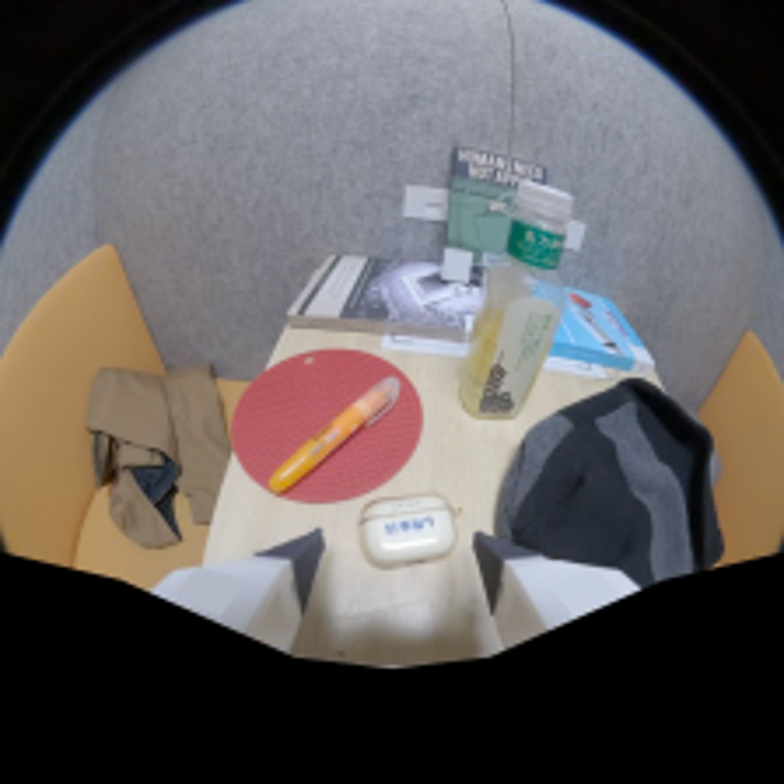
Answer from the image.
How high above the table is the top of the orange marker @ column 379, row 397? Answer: 0.023 m
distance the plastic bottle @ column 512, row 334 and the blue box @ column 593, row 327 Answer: 0.267 m
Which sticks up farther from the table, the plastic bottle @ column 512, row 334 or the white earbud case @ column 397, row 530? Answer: the plastic bottle
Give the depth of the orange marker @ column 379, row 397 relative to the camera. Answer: 0.257 m
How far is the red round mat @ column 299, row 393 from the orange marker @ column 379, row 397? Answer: 0.083 m
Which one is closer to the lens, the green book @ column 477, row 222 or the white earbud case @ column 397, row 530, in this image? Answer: the white earbud case
